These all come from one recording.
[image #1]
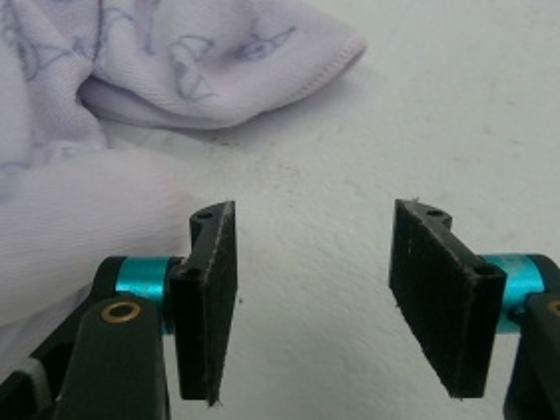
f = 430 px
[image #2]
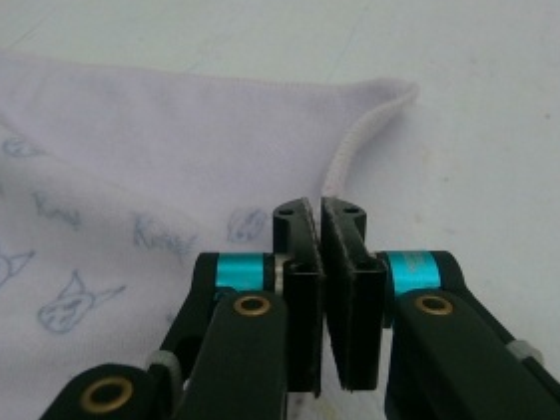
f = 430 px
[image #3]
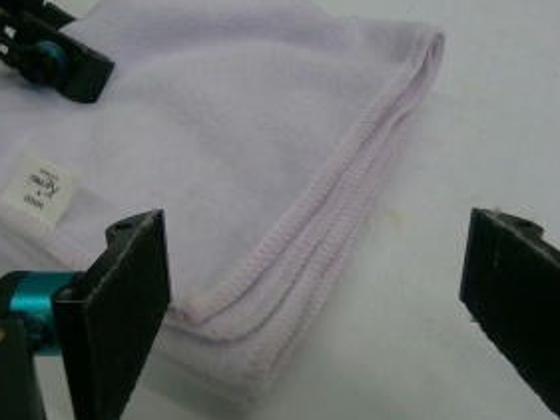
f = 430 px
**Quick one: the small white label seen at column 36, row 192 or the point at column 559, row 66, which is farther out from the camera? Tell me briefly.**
The point at column 559, row 66, by depth.

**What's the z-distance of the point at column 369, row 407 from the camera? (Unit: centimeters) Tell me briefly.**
Roughly 13.2 centimeters.

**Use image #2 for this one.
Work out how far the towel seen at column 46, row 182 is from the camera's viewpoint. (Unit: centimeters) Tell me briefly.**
I'd estimate 16.7 centimeters.

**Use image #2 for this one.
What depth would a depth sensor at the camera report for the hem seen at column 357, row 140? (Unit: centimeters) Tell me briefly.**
It's about 17.7 centimeters away.

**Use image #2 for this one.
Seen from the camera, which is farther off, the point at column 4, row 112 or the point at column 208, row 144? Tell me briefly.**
It would be the point at column 4, row 112.

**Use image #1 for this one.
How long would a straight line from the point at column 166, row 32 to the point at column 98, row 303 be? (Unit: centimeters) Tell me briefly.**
I get 14.6 centimeters.

